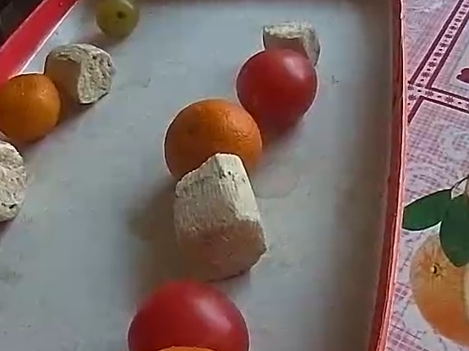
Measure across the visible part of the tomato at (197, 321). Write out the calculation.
Physical span ≈ 3.1 cm
Edge pixels: (133, 318), (246, 325)
Span in the image = √((246 − 133)² + (325 − 318)²) = 113 px
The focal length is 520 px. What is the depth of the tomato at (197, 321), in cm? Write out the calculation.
Depth = focal length × physical span ÷ span in the image = 520 × 3.1 ÷ 113 = 14.3 cm
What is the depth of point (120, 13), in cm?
27.2
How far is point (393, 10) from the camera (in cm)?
22.0
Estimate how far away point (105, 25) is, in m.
0.28
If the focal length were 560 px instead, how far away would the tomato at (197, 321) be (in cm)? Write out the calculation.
Depth = focal length × physical span ÷ span in the image = 560 × 3.1 ÷ 113 = 15.4 cm
